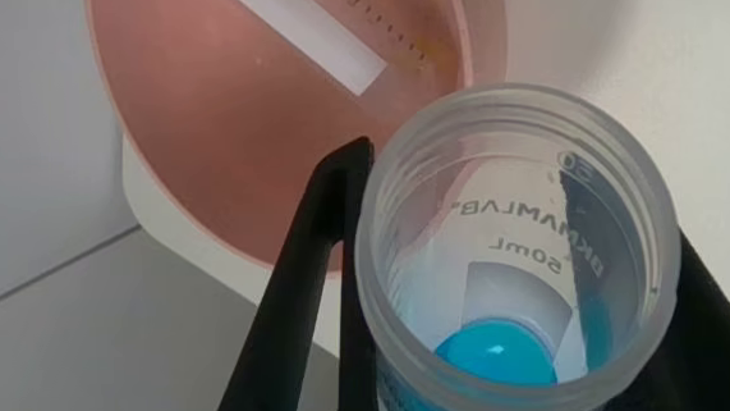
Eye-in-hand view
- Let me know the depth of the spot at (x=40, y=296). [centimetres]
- about 42.8 cm
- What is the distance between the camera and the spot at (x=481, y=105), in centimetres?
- about 9.4 cm
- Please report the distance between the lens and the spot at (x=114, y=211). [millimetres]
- about 449 mm
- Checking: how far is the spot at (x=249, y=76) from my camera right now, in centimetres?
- about 32.1 cm
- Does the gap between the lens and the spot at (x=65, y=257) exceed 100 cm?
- no
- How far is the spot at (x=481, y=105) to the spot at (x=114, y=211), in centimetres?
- about 38.4 cm
